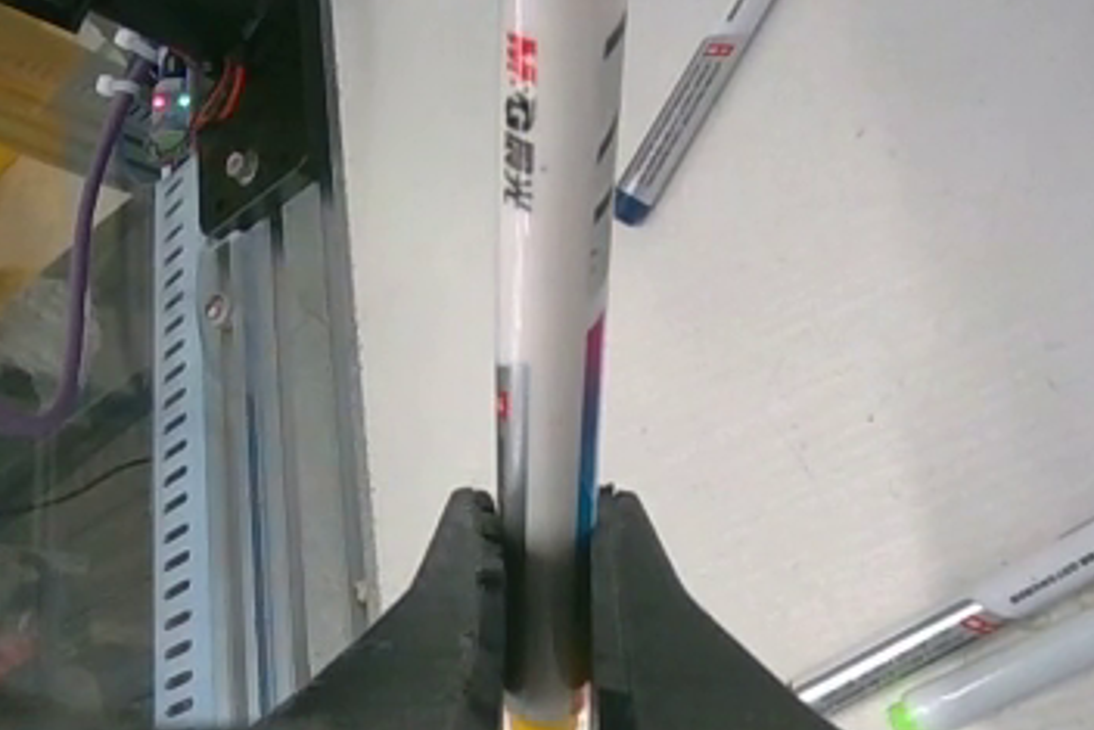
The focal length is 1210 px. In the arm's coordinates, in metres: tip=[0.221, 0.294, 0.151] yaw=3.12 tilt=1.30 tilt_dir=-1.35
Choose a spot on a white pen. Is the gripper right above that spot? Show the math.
White pen: at (557, 243)
Where the gripper would land: (969, 621)
Gap right in the picture ~ 0.036 m, ignoring height (the point only appears left of the landing spot because of the viewpoint)
Gap up in the picture ~ 0.012 m
Picture right, in the arm's axes = (cos(yaw), sin(yaw)) = (cos(3.12), sin(3.12)) = (-1.000, 0.022)
Picture up, in the arm's axes = (-sin(yaw), cos(yaw)) = (-0.022, -1.000)
Move = gap right * picture right + gap up * picture up = 0.036 * (-1.000, 0.022) + 0.012 * (-0.022, -1.000) = (-0.036, -0.011) m
New position = tip + move = (0.221, 0.294) + (-0.036, -0.011) = (0.185, 0.283) m
Length of the move = sqrt((-0.036)**2 + (-0.011)**2) = 0.038 m
Lined up (within 0.02 m)? 0.038 >= 0.02, so no
